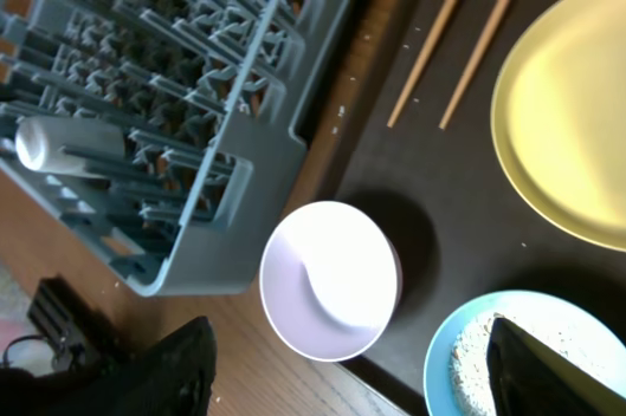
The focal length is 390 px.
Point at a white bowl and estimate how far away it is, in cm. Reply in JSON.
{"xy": [330, 265], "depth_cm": 33.8}
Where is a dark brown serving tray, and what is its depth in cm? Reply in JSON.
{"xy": [417, 173], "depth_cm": 31.5}
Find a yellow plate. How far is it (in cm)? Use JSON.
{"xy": [612, 98], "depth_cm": 25.7}
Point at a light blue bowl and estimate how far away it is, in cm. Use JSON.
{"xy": [537, 307], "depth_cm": 23.3}
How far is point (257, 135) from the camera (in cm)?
31.3
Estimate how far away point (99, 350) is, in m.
0.437
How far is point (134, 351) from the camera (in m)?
0.448
